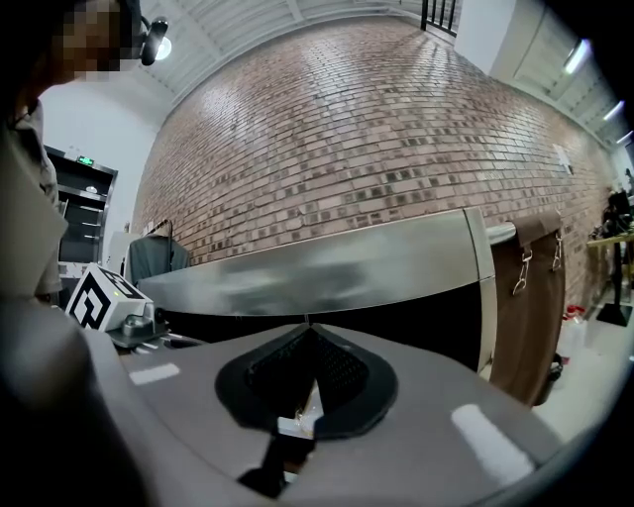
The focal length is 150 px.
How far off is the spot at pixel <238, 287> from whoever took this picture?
18.5 centimetres

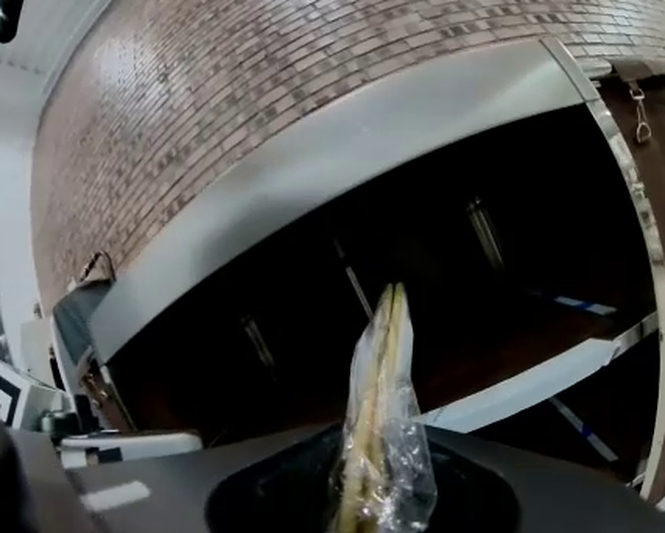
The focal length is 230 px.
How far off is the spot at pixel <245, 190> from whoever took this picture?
21.6 centimetres

